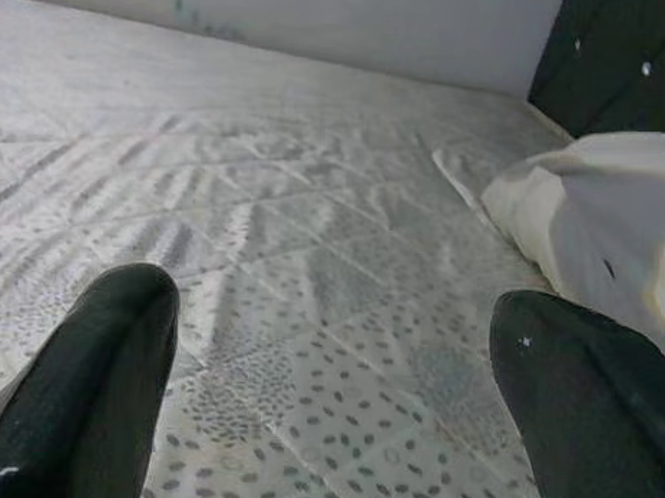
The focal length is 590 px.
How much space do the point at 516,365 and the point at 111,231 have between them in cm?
45.1

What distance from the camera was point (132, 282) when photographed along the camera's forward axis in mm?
90

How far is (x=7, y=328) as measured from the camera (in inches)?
14.01

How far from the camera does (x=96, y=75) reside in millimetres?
885

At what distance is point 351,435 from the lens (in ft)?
1.134

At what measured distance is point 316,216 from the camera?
24.03 inches

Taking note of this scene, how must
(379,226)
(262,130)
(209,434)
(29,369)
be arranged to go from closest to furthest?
(29,369) → (209,434) → (379,226) → (262,130)

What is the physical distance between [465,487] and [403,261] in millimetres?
267

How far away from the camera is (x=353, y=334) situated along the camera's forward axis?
43.8 cm

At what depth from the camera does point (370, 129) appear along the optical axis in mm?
957

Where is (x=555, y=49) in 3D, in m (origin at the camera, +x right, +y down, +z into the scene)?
(0.480, -0.431, 1.314)

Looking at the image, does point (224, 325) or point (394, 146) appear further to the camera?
point (394, 146)

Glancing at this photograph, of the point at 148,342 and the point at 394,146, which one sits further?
the point at 394,146

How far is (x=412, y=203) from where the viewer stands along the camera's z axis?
70.9cm

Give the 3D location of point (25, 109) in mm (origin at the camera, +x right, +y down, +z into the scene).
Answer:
(-372, -169, 698)

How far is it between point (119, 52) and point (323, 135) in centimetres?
44.7

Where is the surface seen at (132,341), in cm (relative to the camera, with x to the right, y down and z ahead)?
(-2.7, 1.2, 7.8)

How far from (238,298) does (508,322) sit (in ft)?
1.177

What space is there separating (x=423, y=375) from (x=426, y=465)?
85mm

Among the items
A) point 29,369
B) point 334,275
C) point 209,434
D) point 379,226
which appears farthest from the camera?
point 379,226

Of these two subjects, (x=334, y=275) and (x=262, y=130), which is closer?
(x=334, y=275)

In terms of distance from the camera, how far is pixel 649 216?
45.2cm

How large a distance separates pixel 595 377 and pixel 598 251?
0.445 m
